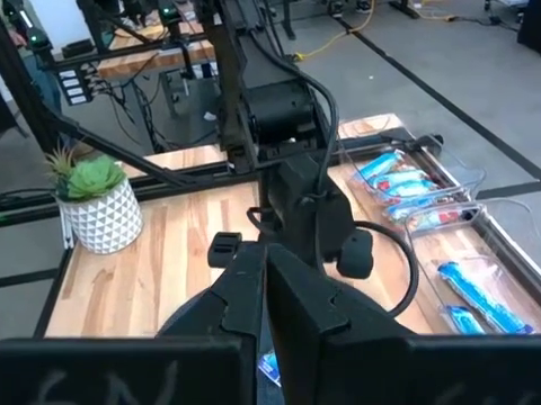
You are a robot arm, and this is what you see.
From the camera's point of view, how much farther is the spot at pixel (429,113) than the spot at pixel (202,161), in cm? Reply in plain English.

My estimate is 172.4 centimeters.

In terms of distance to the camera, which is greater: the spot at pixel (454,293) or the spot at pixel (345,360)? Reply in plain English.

Farther: the spot at pixel (454,293)

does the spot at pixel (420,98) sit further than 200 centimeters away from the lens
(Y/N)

Y.

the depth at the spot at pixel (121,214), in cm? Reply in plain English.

Roughly 64.6 centimeters from the viewpoint.

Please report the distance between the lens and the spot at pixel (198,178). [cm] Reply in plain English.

Its depth is about 80.4 centimeters.

